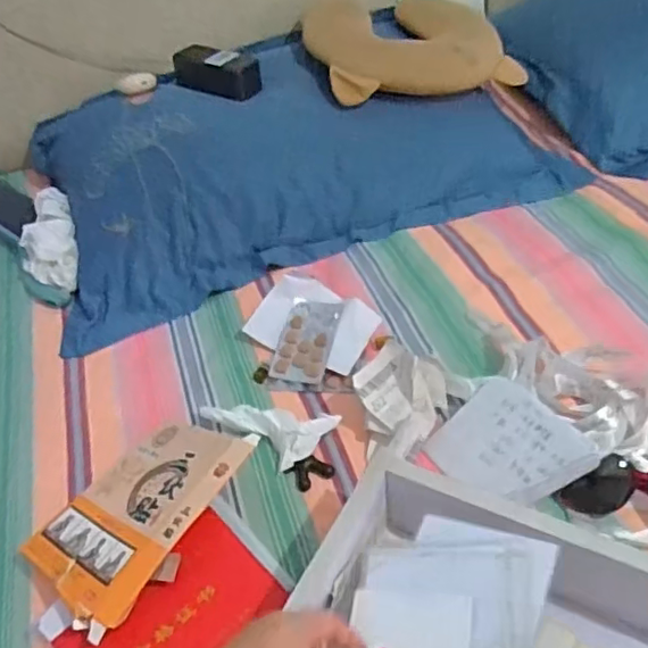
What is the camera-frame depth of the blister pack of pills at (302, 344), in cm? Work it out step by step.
Edges: (317, 302), (293, 384)
Real size across the view ≈ 9.7 cm
Apparent size = √((317 - 293)² + (384 - 302)²) = 85 px
Focal length ≈ 670 px
Distance from the camera = focal length · real size / apparent size = 670 · 9.7 / 85 = 76.5 cm
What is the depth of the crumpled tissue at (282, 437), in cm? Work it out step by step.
Edges: (199, 410), (338, 425)
Real size across the view ≈ 14.1 cm
Apparent size = √((338 - 199)² + (425 - 410)²) = 140 px
Distance from the camera = focal length · real size / apparent size = 670 · 14.1 / 140 = 67.5 cm
